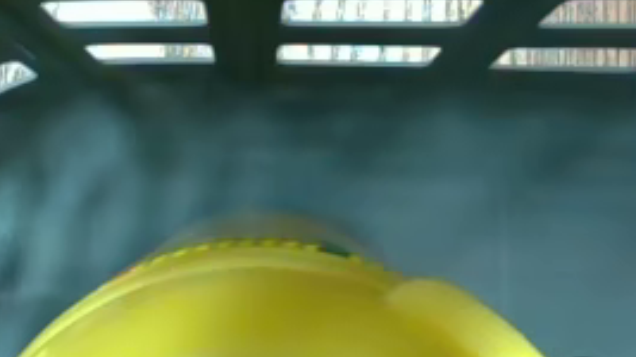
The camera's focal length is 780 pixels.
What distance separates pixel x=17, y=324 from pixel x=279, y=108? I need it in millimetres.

66 mm

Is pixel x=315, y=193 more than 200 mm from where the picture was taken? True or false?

false

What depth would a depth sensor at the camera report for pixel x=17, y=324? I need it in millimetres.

148 mm

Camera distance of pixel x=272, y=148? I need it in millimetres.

150 mm

